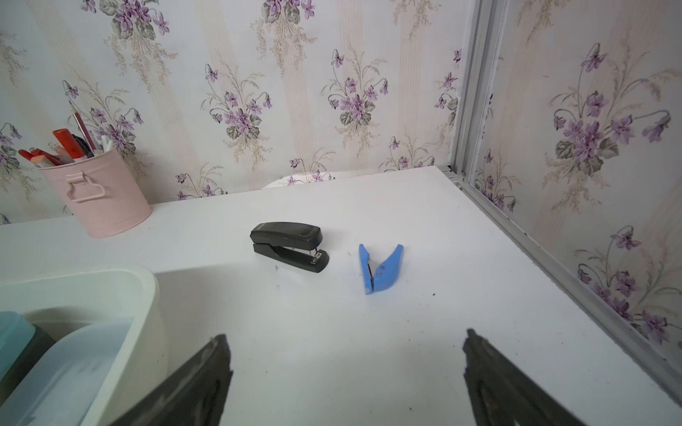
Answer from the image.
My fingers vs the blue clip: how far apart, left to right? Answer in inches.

right by 1.7

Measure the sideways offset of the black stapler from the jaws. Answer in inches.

left by 2.5

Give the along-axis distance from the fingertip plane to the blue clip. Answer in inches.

5.4

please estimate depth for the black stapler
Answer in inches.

11.2

